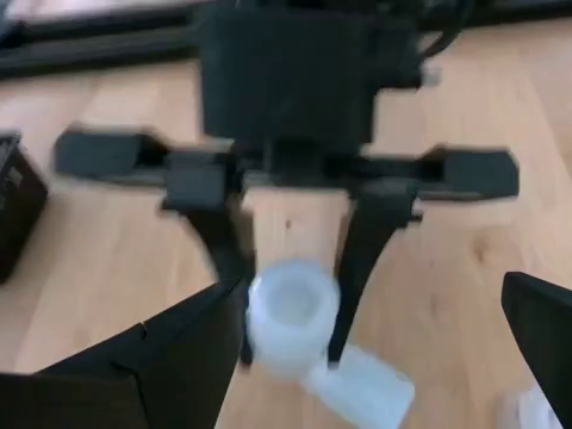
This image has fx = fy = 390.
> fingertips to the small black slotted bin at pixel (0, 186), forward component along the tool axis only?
Roughly 15.6 cm ahead of the tips.
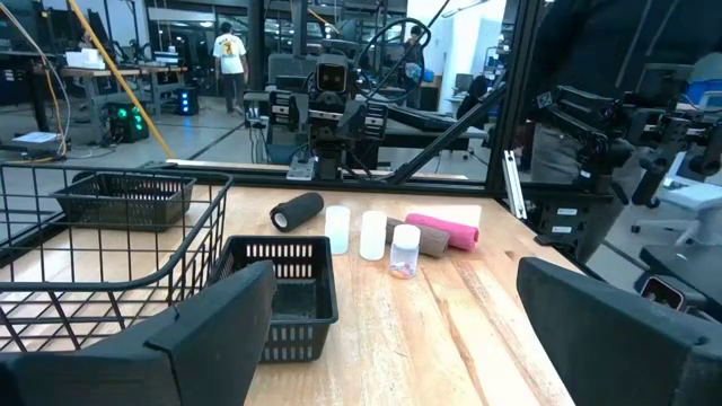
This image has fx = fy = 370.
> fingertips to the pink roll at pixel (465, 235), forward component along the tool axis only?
Roughly 38.7 cm ahead of the tips.
